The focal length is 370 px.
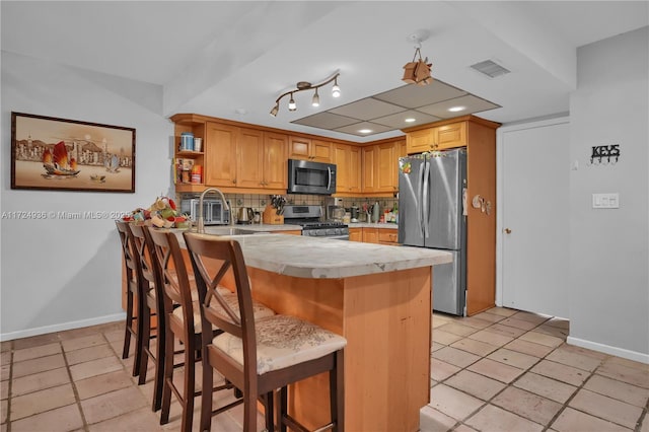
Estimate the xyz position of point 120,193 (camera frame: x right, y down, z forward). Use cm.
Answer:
(-207, -23, 375)

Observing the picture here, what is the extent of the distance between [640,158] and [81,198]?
4733 mm

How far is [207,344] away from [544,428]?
174 cm

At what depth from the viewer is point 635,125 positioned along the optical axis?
2758 millimetres

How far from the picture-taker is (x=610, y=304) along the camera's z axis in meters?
2.90

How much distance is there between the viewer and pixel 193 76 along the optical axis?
133 inches

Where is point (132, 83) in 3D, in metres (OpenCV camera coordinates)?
(-1.97, -1.36, 3.80)

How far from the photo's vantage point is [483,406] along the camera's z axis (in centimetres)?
210

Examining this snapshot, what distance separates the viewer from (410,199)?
4324 mm

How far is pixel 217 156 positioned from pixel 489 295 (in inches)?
138

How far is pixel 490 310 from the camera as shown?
4.17 metres

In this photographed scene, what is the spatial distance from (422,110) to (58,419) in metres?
3.70

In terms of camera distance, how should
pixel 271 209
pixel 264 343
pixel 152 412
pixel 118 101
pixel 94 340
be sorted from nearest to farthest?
pixel 264 343 → pixel 152 412 → pixel 94 340 → pixel 118 101 → pixel 271 209

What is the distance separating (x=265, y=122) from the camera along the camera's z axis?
4.36m

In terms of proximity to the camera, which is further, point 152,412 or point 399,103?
point 399,103

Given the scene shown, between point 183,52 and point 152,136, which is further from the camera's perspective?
point 152,136

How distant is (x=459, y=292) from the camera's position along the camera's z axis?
12.8 feet

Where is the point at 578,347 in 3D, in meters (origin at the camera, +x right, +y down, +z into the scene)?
(2.08, 1.07, 3.03)

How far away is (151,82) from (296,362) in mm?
3683

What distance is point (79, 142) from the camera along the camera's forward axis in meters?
3.50

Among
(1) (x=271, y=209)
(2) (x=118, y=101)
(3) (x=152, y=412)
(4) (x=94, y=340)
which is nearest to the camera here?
(3) (x=152, y=412)

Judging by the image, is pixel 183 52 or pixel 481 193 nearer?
pixel 183 52

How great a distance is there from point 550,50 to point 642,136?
93cm
